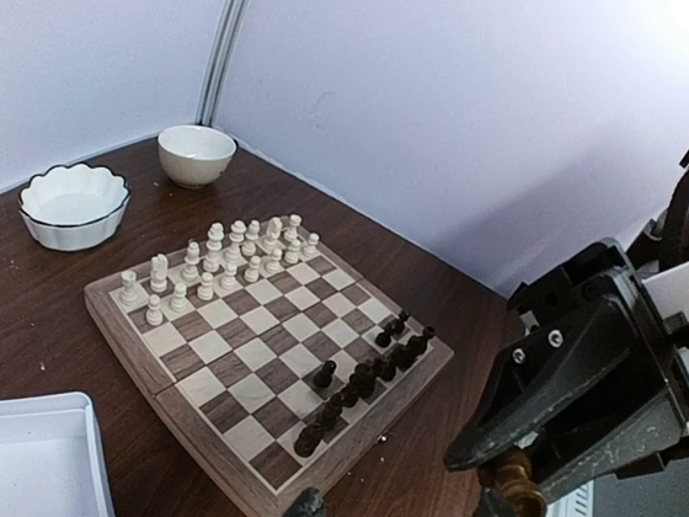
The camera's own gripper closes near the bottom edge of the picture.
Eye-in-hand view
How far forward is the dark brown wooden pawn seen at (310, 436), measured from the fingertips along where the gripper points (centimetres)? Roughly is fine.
Approximately 15 centimetres.

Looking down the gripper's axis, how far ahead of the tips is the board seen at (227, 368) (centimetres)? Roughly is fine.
Roughly 21 centimetres.

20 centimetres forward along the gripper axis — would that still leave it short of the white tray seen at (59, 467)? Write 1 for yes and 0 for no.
0

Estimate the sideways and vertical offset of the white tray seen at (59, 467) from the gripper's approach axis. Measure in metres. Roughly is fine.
In the gripper's own frame, pointing the fingers straight at the white tray seen at (59, 467) calls for a shift of 0.25 metres to the left and 0.12 metres down.

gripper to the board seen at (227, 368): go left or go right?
It's left for the board seen at (227, 368).

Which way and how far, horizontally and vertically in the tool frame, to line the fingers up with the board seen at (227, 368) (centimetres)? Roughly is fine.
In the gripper frame, pointing the fingers straight at the board seen at (227, 368) calls for a shift of 15 centimetres to the left and 11 centimetres down.

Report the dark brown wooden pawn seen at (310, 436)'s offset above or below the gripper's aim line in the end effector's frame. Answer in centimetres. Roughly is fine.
For the arm to point straight at the dark brown wooden pawn seen at (310, 436), its up/down shift in the tool frame is 13 centimetres down.

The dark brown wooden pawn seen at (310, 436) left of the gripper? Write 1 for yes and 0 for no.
1

